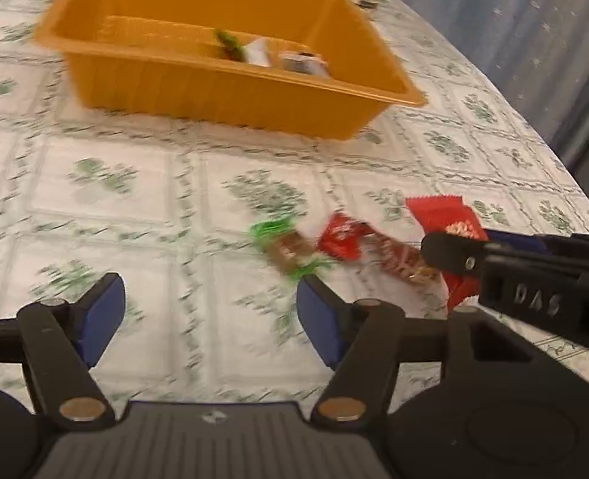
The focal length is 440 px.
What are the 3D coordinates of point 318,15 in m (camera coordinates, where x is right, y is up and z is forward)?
(0.032, 0.232, 0.423)

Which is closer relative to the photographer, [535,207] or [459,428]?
[459,428]

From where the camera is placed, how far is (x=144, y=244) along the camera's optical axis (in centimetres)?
22.4

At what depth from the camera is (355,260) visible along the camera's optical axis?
0.266 metres

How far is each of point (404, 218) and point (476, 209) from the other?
0.286 feet

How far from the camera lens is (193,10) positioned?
388 mm

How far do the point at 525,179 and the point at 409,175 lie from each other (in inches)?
6.55

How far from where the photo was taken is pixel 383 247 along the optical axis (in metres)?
0.268

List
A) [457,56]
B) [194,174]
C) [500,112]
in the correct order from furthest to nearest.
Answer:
1. [457,56]
2. [500,112]
3. [194,174]

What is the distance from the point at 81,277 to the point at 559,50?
4.622ft

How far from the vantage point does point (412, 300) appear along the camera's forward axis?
259mm

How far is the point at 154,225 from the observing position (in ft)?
0.767

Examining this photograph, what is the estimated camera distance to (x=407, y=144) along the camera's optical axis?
38.3cm

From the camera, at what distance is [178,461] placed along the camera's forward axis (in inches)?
2.08

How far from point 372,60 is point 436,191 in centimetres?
12.1

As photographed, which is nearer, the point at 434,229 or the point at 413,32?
the point at 434,229

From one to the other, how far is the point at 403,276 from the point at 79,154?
213mm

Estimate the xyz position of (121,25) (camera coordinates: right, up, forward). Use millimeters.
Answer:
(-160, 202, 361)

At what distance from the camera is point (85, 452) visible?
0.051m

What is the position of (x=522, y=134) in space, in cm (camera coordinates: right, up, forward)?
(29.5, 11.9, 50.0)

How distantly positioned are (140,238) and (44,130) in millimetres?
108

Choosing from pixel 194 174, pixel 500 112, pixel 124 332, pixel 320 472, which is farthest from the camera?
pixel 500 112

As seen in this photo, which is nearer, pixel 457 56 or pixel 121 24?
pixel 121 24
